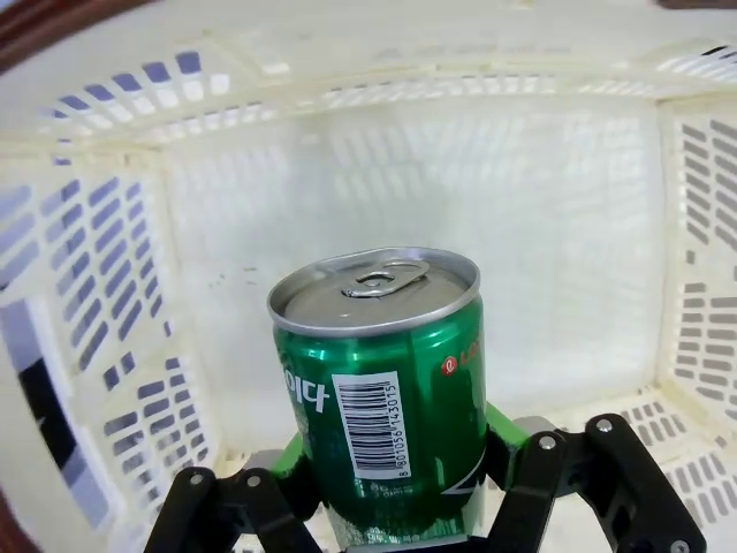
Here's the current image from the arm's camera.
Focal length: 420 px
<question>please estimate depth for the Shopping basket at (553, 207)
Options: 25.9 centimetres | 38.4 centimetres</question>
<answer>25.9 centimetres</answer>
<question>Which is farther out, point (264, 23) or point (668, 232)?
Options: point (668, 232) | point (264, 23)</question>
<answer>point (668, 232)</answer>
<question>How far does the camera sit from the green drink can at (380, 393)?
Options: 5.6 centimetres | 14.1 centimetres | 22.3 centimetres | 8.9 centimetres</question>
<answer>8.9 centimetres</answer>
